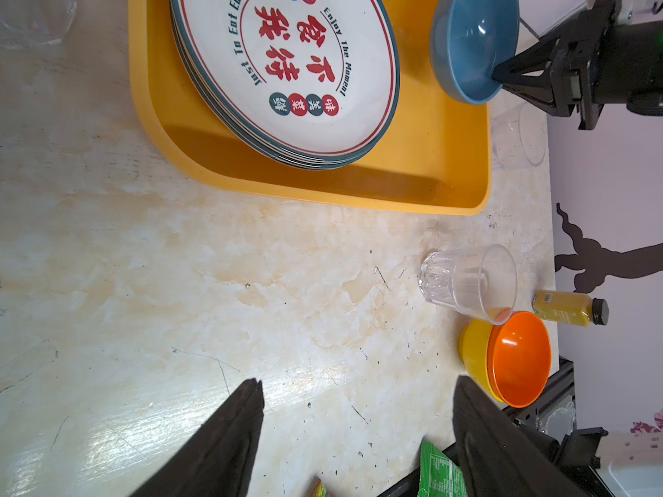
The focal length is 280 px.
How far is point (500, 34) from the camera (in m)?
0.30
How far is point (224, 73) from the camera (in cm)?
20.2
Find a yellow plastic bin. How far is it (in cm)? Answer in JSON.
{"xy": [426, 170], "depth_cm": 37.9}
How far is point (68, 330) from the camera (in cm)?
17.5
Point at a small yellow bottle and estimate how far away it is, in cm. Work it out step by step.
Position in the image: (567, 307)
Opposite edges: (568, 323), (572, 293)
Size in the image = √((572 - 568)² + (323 - 293)²) = 30 px
Real size ≈ 5.3 cm
Depth = focal length · real size / size in the image = 280 · 5.3 / 30 = 49.5 cm
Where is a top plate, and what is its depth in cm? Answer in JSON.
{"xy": [296, 63], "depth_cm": 24.3}
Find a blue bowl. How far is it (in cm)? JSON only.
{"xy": [476, 26], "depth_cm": 30.2}
